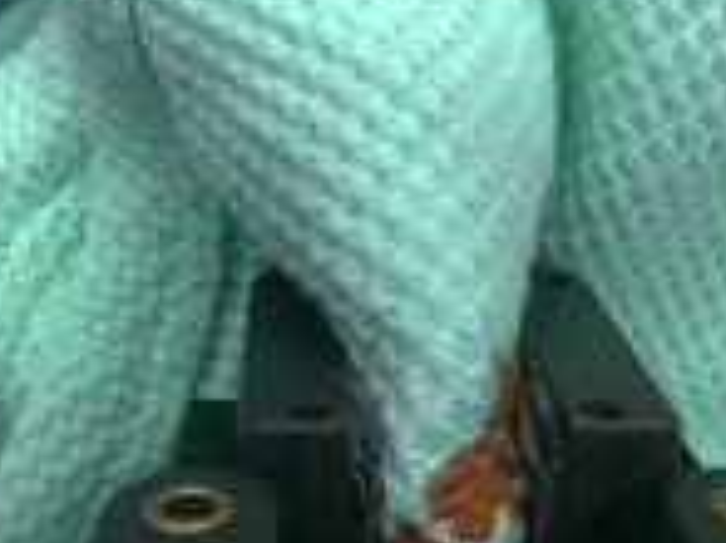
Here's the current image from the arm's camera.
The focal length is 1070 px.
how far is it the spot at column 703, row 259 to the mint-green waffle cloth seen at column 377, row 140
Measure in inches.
Best guess: 1.4 inches.

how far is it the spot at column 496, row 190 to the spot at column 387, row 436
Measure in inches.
Best guess: 0.8 inches.

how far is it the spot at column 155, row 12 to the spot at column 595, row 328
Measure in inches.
Best guess: 1.8 inches.

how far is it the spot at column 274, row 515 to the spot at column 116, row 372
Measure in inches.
Best guess: 1.2 inches.

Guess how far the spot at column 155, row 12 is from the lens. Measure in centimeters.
About 8.7 centimeters from the camera.

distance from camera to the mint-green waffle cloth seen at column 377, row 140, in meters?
0.083 meters.

